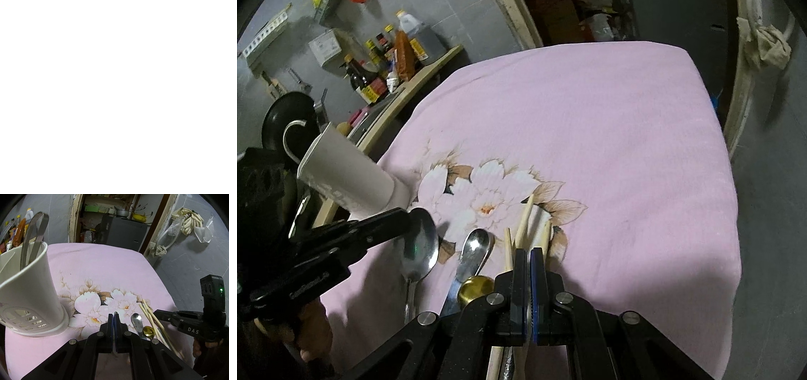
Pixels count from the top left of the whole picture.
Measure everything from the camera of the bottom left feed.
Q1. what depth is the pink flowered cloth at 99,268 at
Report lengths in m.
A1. The depth is 0.235 m.

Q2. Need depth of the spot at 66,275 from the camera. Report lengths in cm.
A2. Approximately 18.8 cm.

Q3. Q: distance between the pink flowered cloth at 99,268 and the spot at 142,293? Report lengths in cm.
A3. Around 13.4 cm, point to point.

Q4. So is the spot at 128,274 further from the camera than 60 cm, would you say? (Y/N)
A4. N

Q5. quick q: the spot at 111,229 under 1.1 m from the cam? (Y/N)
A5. Y

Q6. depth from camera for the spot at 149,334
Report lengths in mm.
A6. Looks like 148 mm.

